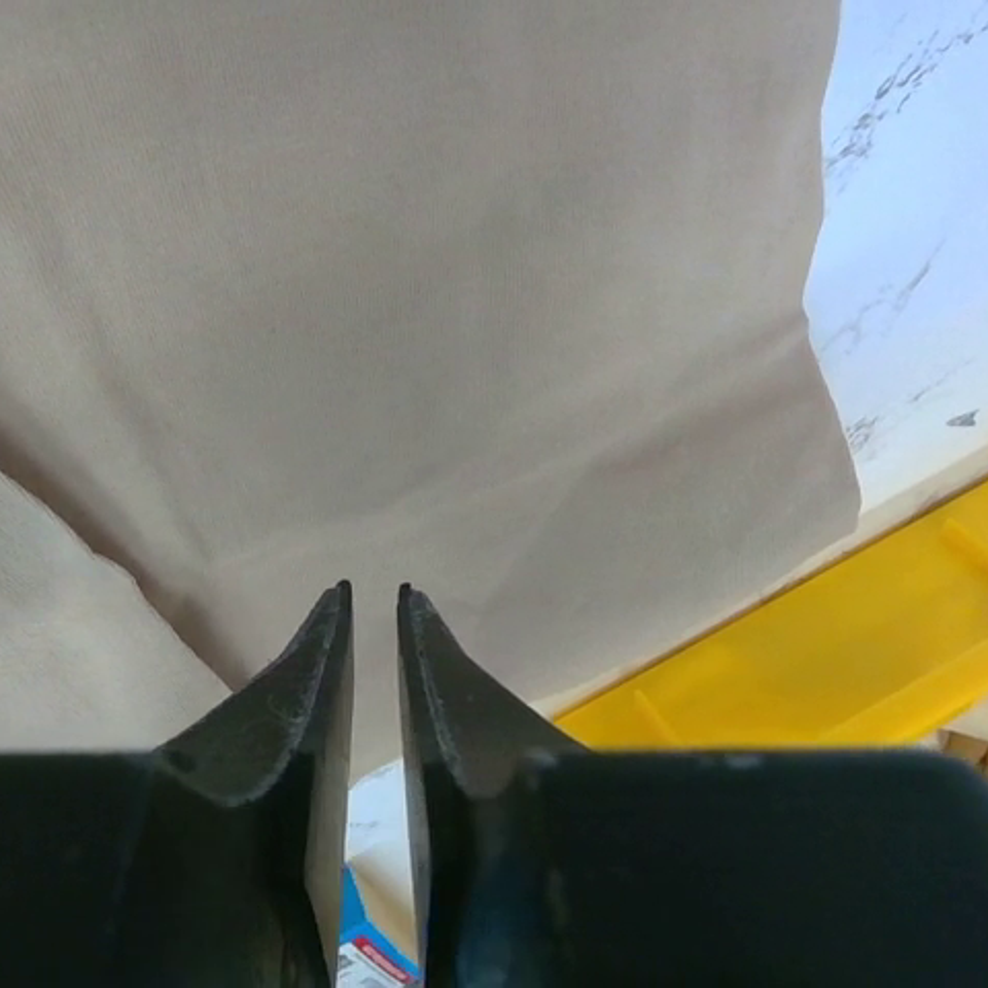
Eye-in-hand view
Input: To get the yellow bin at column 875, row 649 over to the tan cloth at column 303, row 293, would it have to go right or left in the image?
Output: left
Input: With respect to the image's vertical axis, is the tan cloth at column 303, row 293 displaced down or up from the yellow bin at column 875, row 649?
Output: up
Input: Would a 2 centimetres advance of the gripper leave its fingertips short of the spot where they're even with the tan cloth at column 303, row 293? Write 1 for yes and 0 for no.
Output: 1
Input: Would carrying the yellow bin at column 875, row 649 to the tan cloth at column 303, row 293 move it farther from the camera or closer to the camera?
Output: closer
